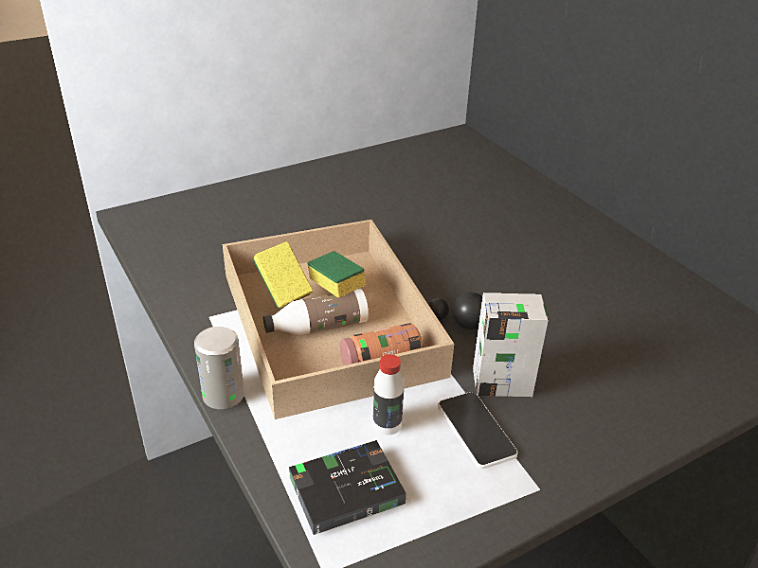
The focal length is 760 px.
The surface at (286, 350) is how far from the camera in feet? Approx. 4.3 feet.
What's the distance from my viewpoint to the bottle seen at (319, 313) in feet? Approx. 4.3 feet.
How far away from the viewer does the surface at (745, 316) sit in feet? Approx. 4.7 feet.
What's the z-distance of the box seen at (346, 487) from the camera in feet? Approx. 3.4 feet.
